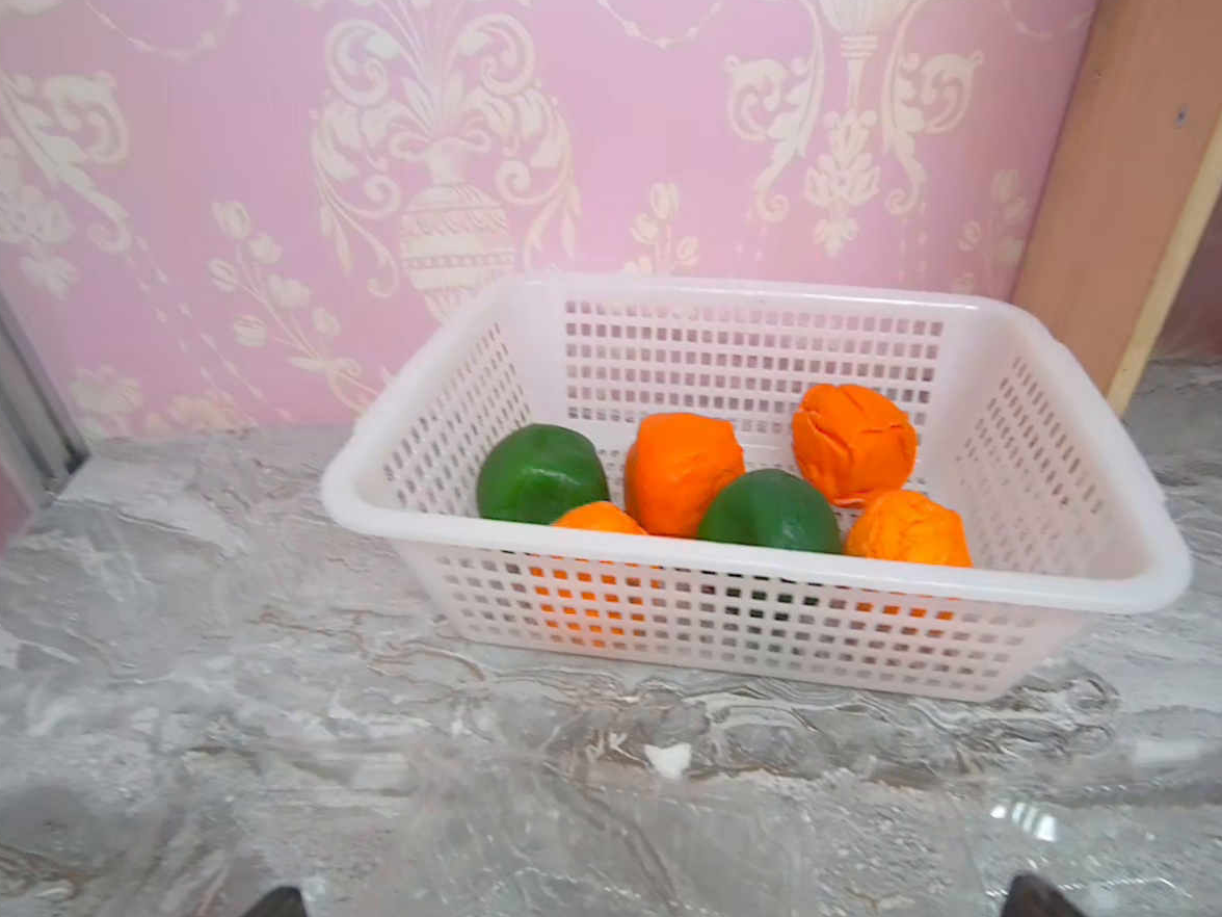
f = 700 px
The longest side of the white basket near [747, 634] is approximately 350 millimetres.
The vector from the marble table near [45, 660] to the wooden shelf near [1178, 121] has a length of 646 millimetres.
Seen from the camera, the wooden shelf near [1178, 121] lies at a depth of 364 millimetres.
